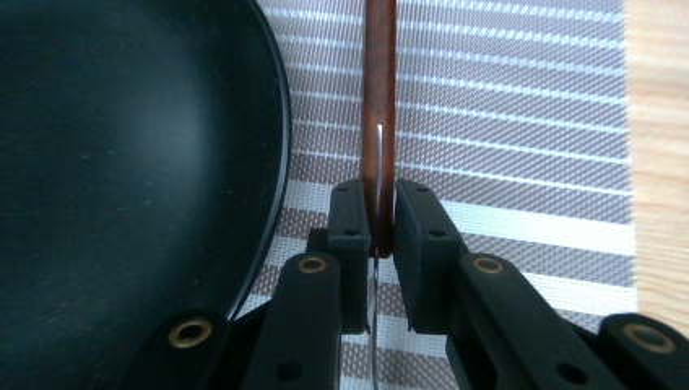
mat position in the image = x=502, y=122
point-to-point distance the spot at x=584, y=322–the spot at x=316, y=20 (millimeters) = 158
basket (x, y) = not visible
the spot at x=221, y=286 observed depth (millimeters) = 112
